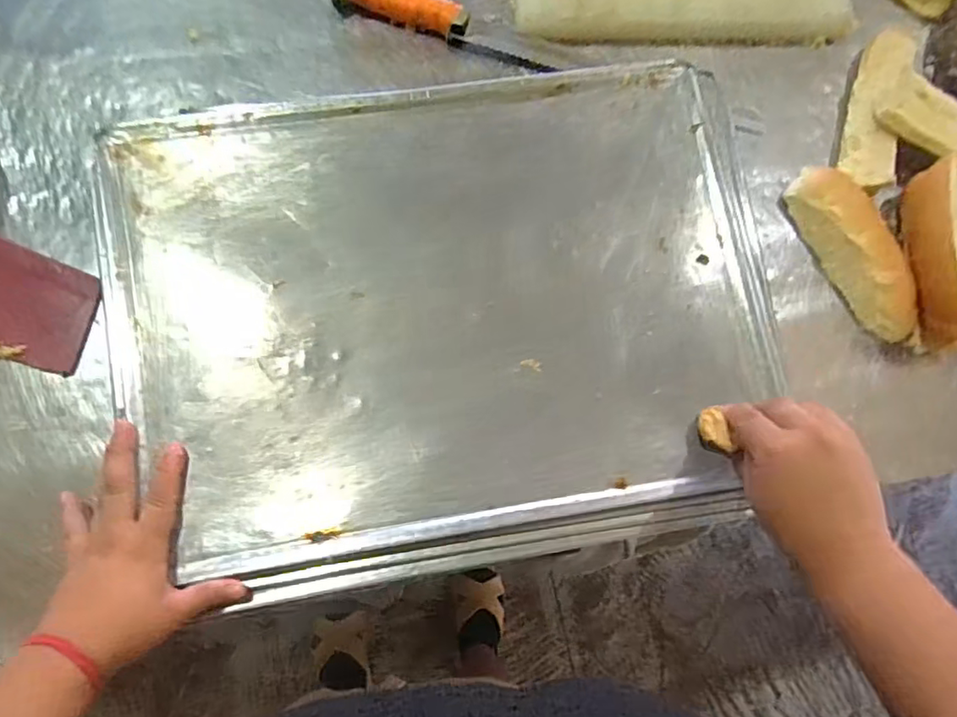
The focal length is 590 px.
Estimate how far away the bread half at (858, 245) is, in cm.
49.0
